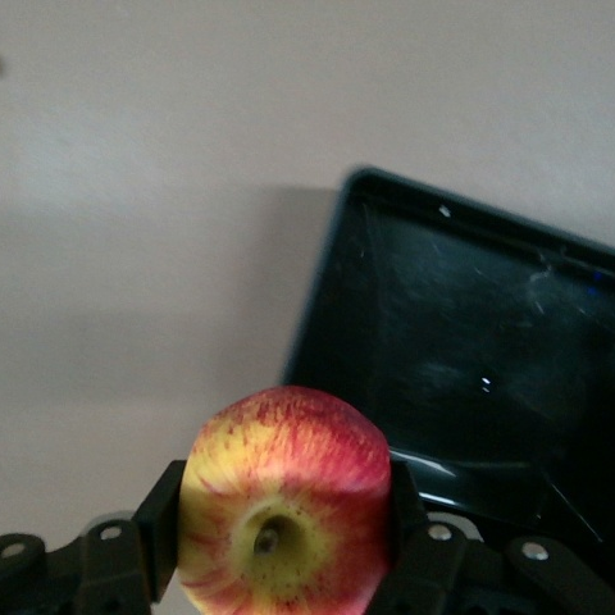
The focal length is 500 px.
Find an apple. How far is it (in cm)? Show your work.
Location: (285, 501)
Edge pixels: (180, 500), (388, 500)
Apparent span = 388 - 180 = 208 px
Actual span ~ 5.7 cm
Distance from the camera = focal length * actual span / apparent span = 500 * 5.7 / 208 = 13.7 cm
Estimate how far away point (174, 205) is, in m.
0.360
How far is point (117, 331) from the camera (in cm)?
38.1
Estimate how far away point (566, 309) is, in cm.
37.6
